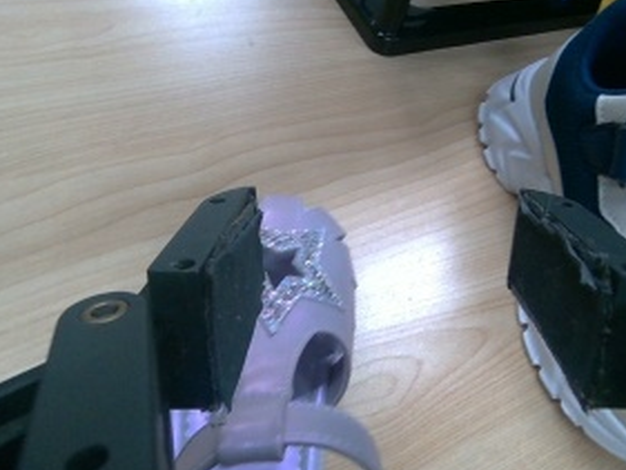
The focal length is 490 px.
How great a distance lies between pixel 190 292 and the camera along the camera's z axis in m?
0.077

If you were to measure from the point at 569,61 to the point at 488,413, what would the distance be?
6.44 inches

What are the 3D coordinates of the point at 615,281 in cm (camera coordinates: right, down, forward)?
(4.7, 0.7, 7.1)

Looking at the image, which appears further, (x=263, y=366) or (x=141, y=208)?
(x=141, y=208)

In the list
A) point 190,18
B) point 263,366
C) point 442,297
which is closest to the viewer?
point 263,366

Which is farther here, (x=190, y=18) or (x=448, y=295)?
(x=190, y=18)

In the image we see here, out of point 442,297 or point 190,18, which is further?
point 190,18

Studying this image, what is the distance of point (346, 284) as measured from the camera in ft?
0.589

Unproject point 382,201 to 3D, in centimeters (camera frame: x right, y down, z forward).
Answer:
(3.6, -1.7, 24.8)

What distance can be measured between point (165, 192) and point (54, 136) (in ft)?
0.198

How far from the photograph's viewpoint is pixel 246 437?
0.113 metres

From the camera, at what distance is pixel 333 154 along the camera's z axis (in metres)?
0.259

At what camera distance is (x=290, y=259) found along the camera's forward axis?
17.0 centimetres

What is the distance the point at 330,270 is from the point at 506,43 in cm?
26.0

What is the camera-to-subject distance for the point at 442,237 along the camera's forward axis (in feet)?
0.793

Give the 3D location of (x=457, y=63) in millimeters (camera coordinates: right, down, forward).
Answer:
(98, -115, 316)

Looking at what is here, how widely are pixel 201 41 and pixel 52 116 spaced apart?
94mm

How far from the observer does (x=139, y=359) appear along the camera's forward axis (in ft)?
0.216

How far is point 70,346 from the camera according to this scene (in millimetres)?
69

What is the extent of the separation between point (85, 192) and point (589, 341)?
21.4 cm

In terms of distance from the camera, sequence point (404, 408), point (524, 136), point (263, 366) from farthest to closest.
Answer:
point (524, 136), point (404, 408), point (263, 366)

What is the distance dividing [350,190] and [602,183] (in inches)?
4.58

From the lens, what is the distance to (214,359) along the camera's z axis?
8.1cm
